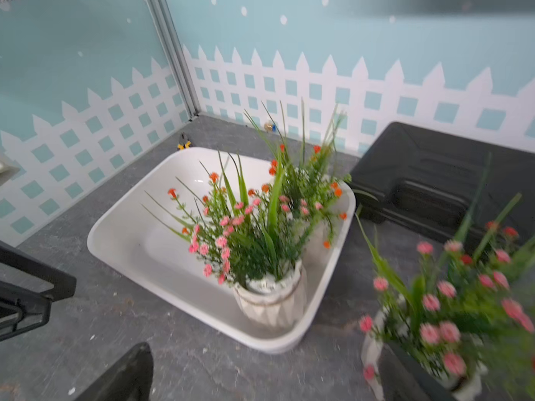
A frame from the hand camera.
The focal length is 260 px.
> From the middle of the image, which direction, left or right, should a sideways sweep go so that it reaches the border having never met the potted gypsophila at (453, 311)? Answer in JSON.
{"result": "left"}
> Measuring x from the photo's centre, increasing to the right, is the potted gypsophila's horizontal error negative or positive? Answer in JSON.
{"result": "positive"}
